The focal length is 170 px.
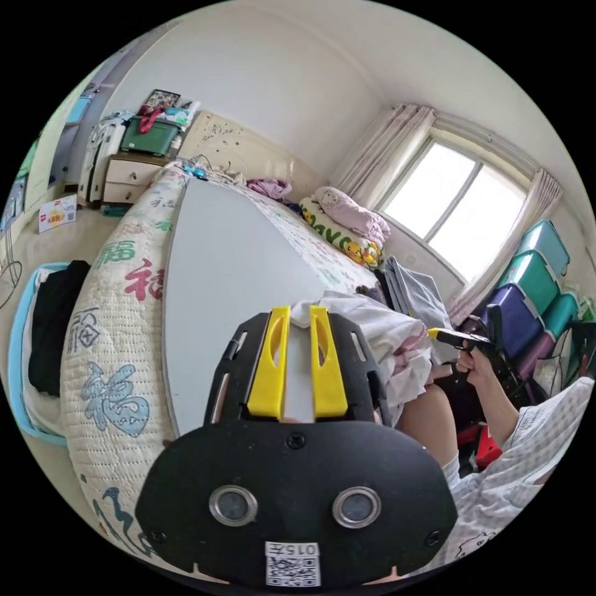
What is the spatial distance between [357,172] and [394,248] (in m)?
1.13

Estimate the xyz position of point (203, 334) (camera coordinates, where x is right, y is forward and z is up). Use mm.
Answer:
(-134, 220, -43)

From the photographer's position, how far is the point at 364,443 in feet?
0.14

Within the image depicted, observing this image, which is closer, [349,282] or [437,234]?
[349,282]

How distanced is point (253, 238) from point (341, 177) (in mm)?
2174

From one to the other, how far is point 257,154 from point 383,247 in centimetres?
177.7

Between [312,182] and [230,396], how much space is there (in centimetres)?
268.5

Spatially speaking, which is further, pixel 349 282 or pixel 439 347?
pixel 349 282

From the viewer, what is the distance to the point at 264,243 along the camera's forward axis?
0.58 m

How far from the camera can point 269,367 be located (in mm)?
77

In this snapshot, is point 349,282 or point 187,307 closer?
point 187,307

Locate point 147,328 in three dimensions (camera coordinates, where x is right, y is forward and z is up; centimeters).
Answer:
(-20.4, 17.9, -3.4)

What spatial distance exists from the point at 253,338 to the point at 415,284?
678mm

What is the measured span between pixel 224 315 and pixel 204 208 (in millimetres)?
521

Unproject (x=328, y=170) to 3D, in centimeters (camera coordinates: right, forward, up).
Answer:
(42.0, 209.8, 194.1)

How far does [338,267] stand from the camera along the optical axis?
897 mm

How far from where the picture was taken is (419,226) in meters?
1.66

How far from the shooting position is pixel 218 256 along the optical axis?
36.8cm

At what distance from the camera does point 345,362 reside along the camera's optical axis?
0.08 m

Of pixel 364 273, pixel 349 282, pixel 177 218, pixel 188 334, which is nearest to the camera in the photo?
pixel 188 334

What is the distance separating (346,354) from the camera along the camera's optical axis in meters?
0.08

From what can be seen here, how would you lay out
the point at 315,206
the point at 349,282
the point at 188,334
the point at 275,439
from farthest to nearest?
1. the point at 315,206
2. the point at 349,282
3. the point at 188,334
4. the point at 275,439

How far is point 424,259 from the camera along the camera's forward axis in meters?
1.51
